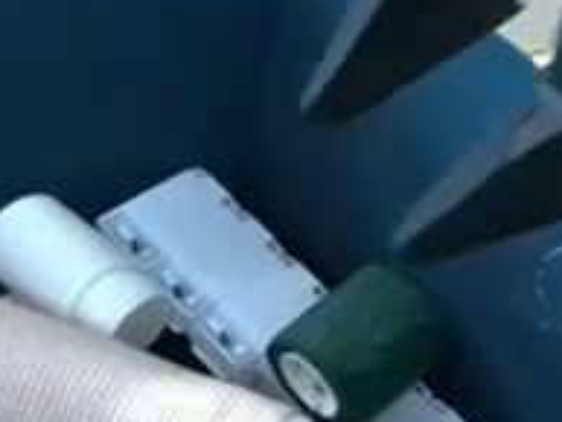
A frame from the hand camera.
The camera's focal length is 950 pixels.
<question>Checking: how far is the spot at (479,173) from my camera right now?</question>
<answer>22.0 cm</answer>
<question>Is the spot at (493,202) more in the foreground than the spot at (132,158)? Answer yes or no.</question>
<answer>yes</answer>
<question>Identify the one closer to the camera: the spot at (167,36) or the spot at (359,18).</question>
<answer>the spot at (359,18)</answer>
<question>In this picture, how far from the camera is the spot at (97,408)?</question>
<answer>36.1 cm</answer>
